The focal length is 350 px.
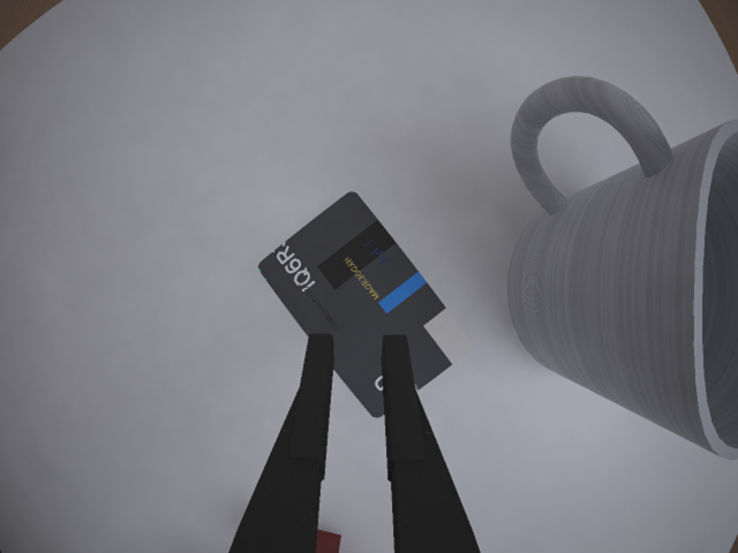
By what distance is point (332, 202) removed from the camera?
147 mm

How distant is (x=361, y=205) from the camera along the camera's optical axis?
5.74 inches

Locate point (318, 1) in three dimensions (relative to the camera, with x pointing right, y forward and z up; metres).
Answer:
(-0.026, 0.149, 0.152)

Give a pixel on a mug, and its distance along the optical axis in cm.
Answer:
(644, 272), 5.9 cm

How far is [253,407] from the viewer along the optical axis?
0.15m

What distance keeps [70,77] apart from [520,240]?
11.92 inches

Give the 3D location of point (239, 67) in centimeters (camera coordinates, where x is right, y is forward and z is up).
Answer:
(-6.6, 14.9, 10.9)

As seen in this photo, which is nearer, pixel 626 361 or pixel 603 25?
pixel 626 361

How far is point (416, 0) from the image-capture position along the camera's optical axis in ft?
0.48

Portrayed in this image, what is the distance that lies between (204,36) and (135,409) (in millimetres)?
212

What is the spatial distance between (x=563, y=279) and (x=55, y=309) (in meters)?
0.26

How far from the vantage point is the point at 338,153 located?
14.7 centimetres

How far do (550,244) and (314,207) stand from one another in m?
0.10

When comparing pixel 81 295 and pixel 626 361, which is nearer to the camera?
pixel 626 361

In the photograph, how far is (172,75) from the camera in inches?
5.90

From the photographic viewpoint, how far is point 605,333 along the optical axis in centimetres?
7.4

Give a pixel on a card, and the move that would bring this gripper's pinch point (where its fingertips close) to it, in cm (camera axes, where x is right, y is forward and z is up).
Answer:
(362, 298), offset (0.1, 3.7, 1.3)

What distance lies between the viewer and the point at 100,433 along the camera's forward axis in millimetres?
147
